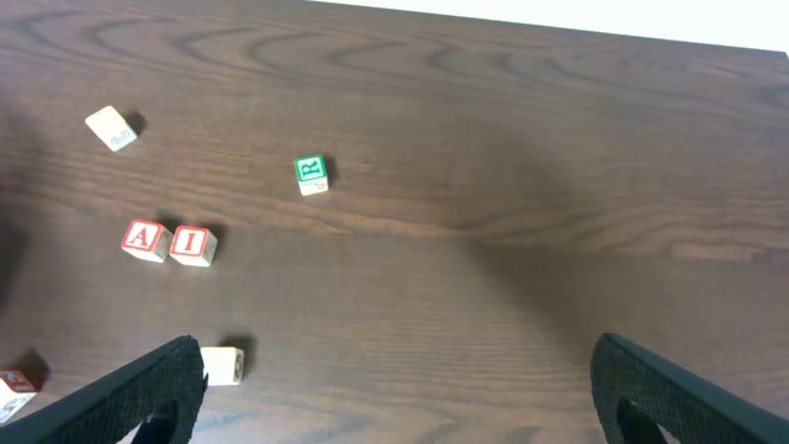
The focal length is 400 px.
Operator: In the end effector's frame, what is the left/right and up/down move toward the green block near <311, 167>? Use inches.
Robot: 3.4 inches to the left, 2.1 inches down
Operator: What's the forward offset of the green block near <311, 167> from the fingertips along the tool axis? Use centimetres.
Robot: 33.8 centimetres
